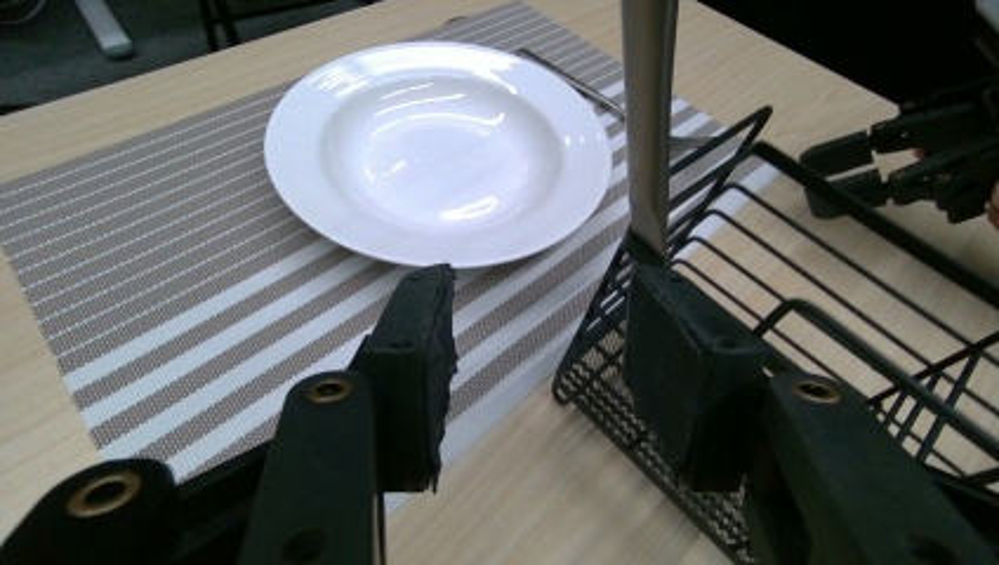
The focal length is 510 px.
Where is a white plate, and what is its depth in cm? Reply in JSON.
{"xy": [439, 151], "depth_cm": 34.8}
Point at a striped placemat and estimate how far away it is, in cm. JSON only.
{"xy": [199, 302], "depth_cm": 26.9}
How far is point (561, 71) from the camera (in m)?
0.431
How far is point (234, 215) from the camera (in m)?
0.306
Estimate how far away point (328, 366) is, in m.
0.256
